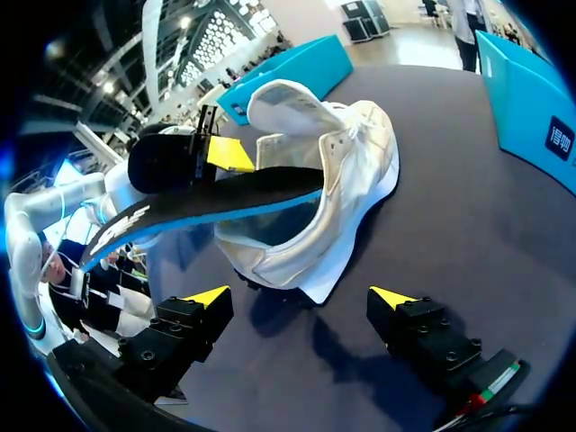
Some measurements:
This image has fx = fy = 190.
Operator: Quick sanity check: the spot at x=303, y=286 more than 40 cm out from the camera? Yes or no?
Robot: No.
Operator: Which one is more in the foreground, the spot at x=209, y=77 or the spot at x=365, y=167?
Robot: The spot at x=365, y=167.
Operator: From this vantage point, how far off is the spot at x=453, y=182?
Robot: 17.0 cm.
Operator: What's the depth to the spot at x=374, y=310?
Robot: 9.9 cm.
